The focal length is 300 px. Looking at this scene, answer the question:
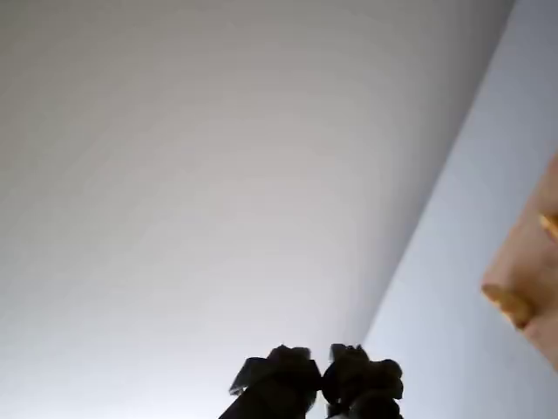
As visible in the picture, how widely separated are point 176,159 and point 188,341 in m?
0.155

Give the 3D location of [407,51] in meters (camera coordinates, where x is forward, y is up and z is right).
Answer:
(0.198, 0.116, 0.100)

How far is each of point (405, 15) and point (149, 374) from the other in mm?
328

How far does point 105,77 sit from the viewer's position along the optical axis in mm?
179

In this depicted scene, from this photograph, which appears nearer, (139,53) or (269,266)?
(139,53)

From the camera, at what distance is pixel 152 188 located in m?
0.209

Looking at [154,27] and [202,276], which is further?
[202,276]

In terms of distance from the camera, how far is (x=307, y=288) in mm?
268

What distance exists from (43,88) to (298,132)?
0.158 m

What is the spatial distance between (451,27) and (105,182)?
0.242 metres

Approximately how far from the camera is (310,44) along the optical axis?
19.2 cm

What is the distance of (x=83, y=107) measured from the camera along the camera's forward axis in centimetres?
18.2

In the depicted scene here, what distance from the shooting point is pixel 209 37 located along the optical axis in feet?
0.595

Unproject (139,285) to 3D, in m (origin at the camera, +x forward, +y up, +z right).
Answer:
(0.232, -0.043, -0.089)

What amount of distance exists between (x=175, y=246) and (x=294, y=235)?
0.094m

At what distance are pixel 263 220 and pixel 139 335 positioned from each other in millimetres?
139

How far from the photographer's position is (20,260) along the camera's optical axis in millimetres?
206

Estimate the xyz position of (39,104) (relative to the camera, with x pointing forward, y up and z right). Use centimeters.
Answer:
(17.6, 7.3, -12.5)

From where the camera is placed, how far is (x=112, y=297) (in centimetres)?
23.1

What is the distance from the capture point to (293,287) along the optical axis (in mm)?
264
